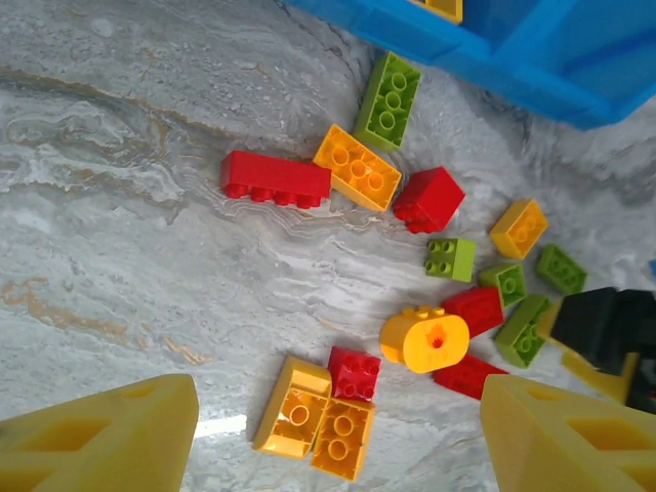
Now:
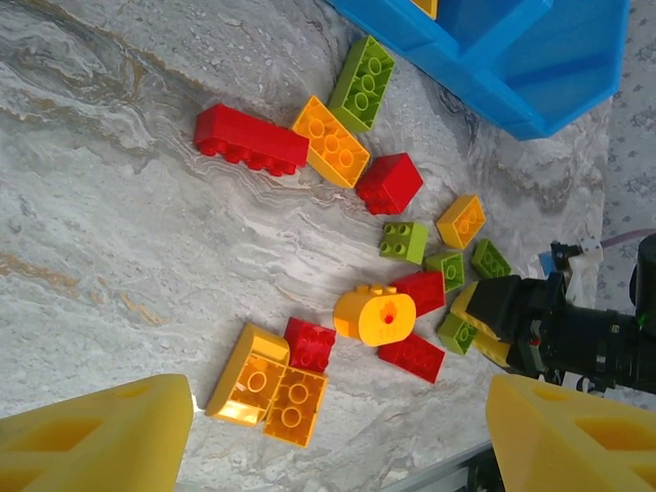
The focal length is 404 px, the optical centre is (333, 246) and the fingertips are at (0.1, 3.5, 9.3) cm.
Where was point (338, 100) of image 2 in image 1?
[363, 123]
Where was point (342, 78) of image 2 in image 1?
[366, 99]
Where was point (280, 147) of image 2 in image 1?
[301, 182]
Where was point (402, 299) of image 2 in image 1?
[451, 321]
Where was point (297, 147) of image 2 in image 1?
[320, 179]
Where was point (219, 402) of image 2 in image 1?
[264, 435]
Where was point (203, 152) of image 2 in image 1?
[229, 195]
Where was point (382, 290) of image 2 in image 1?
[428, 313]
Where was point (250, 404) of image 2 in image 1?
[294, 438]
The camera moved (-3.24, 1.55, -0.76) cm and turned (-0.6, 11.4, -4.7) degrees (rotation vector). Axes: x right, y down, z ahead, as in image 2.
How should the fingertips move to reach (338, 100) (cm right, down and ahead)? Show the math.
Match in image 1: (363, 123)
Lens distortion: small
With the camera's turn undone = (363, 123) rotated by (0.6, -11.4, 4.7) degrees = (293, 118)
Shift in x = 293 − 338 = -45 px
Pixels from centre = 293 − 333 = -40 px
Depth = (focal length × move right − pixels from centre × move ahead) ÷ shift = (404 × (-3.24) − (-40) × (-0.76)) ÷ (-45) = (-1308.96 − 30.4) ÷ (-45) = -1339.36 ÷ (-45) = 29.8 cm
Right of the camera = (x − centre x) × depth ÷ focal length = (338 − 333) × 29.8 ÷ 404 = 0.4 cm
Down from the camera = (y − centre y) × depth ÷ focal length = (100 − 246) × 29.8 ÷ 404 = -10.8 cm
Offset = (right, down, depth) − fingertips = (0.4, -10.8, 29.8) − (0.1, 3.5, 9.3) = (0.3, -14.3, 20.5) cm
Is that point where the fingertips would close? no
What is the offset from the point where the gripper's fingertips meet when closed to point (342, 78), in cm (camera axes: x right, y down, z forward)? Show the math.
Match in image 1: (366, 99)
Lens distortion: small
With the camera's turn undone = (366, 99) rotated by (0.6, -11.4, 4.7) degrees = (298, 94)
Shift in x = 298 − 342 = -44 px
Pixels from centre = 298 − 333 = -35 px
Depth = (focal length × move right − pixels from centre × move ahead) ÷ shift = (404 × (-3.24) − (-35) × (-0.76)) ÷ (-44) = (-1308.96 − 26.6) ÷ (-44) = -1335.56 ÷ (-44) = 30.4 cm
Right of the camera = (x − centre x) × depth ÷ focal length = (342 − 333) × 30.4 ÷ 404 = 0.7 cm
Down from the camera = (y − centre y) × depth ÷ focal length = (78 − 246) × 30.4 ÷ 404 = -12.6 cm
Offset = (right, down, depth) − fingertips = (0.7, -12.6, 30.4) − (0.1, 3.5, 9.3) = (0.6, -16.1, 21.1) cm
Is that point where the fingertips would close? no
